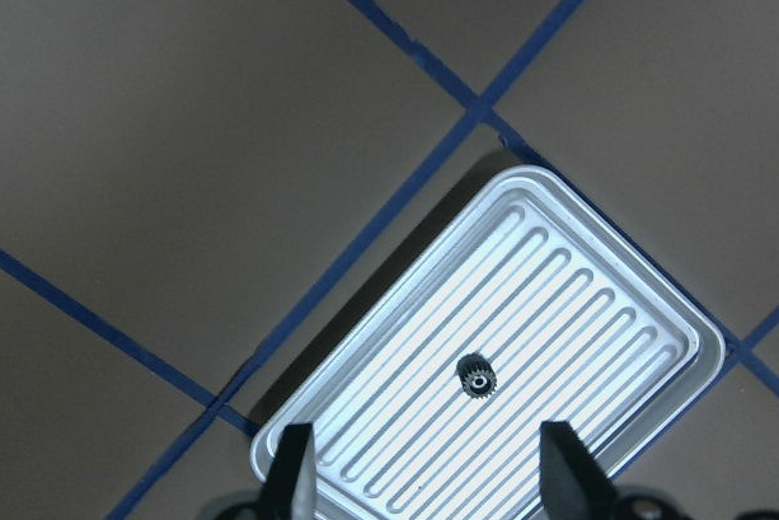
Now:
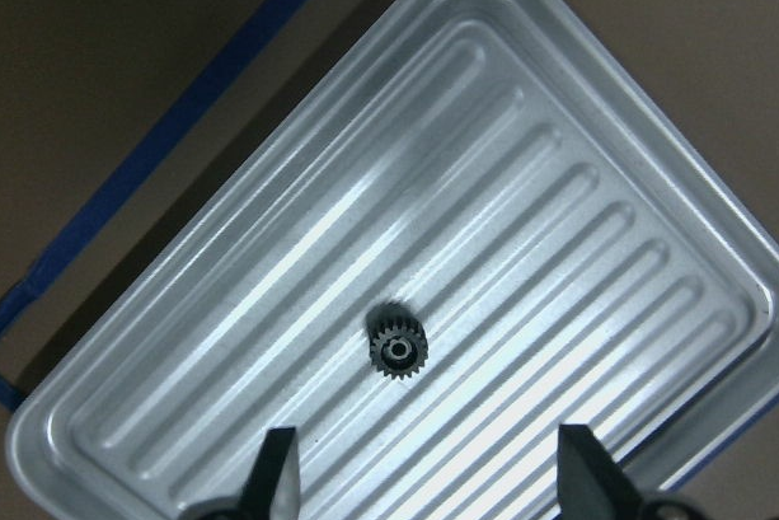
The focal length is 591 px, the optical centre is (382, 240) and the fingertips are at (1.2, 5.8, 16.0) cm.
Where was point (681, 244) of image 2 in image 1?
[643, 309]
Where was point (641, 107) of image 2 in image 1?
[617, 240]
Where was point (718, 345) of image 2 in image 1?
[667, 363]
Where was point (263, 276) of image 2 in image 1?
[396, 345]
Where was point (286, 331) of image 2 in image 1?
[409, 375]
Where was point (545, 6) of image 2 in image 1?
[562, 190]
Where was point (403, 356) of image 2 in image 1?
[482, 385]
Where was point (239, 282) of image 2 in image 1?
[382, 350]
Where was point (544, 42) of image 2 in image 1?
[561, 207]
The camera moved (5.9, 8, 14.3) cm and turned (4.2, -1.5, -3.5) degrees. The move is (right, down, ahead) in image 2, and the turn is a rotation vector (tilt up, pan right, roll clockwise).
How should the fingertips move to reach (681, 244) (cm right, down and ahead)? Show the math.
Match in image 1: (643, 309)
Lens distortion: small
With the camera's turn undone = (643, 309) rotated by (-4.2, 1.5, 3.5) degrees = (659, 371)
Parallax in y = 371 - 244 = 127 px
Pixels from centre = 371 - 240 = 131 px
Depth = (focal length × move down - pixels from centre × move ahead) / parallax = (591 × 8 - 131 × 14.3) / 127 = (4728 - 1873.3) / 127 = 2854.7 / 127 = 22.5 cm
Right of the camera = (x - centre x) × depth / focal length = (681 - 382) × 22.5 / 591 = 11.4 cm
Down from the camera = (y - centre y) × depth / focal length = (244 - 240) × 22.5 / 591 = 0.2 cm
Offset = (right, down, depth) - fingertips = (11.4, 0.2, 22.5) - (1.2, 5.8, 16.0) = (10.2, -5.6, 6.5) cm
Between the fingers? no
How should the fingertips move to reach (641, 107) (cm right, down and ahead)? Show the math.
Match in image 1: (617, 240)
Lens distortion: small
With the camera's turn undone = (617, 240) rotated by (-4.2, 1.5, 3.5) degrees = (634, 299)
Parallax in y = 299 - 107 = 192 px
Pixels from centre = 299 - 240 = 59 px
Depth = (focal length × move down - pixels from centre × move ahead) / parallax = (591 × 8 - 59 × 14.3) / 192 = (4728 - 843.7) / 192 = 3884.3 / 192 = 20.2 cm
Right of the camera = (x - centre x) × depth / focal length = (641 - 382) × 20.2 / 591 = 8.9 cm
Down from the camera = (y - centre y) × depth / focal length = (107 - 240) × 20.2 / 591 = -4.5 cm
Offset = (right, down, depth) - fingertips = (8.9, -4.5, 20.2) - (1.2, 5.8, 16.0) = (7.7, -10.3, 4.2) cm
Between the fingers? no
